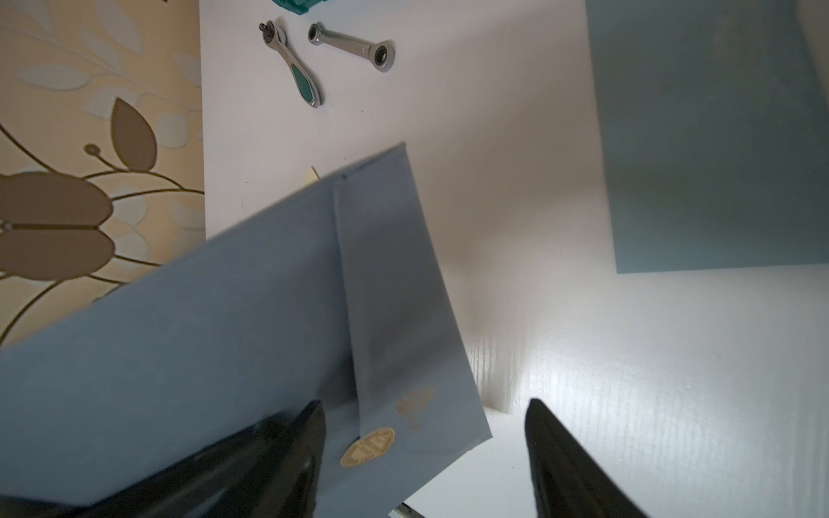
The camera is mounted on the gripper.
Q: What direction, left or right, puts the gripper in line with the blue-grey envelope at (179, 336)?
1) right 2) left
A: 2
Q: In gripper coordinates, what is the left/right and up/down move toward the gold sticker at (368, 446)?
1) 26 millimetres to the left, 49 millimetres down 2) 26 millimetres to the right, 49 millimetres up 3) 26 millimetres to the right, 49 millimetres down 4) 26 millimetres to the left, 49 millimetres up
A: 1
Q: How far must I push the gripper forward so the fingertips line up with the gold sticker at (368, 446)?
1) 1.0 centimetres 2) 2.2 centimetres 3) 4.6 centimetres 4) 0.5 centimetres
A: 2
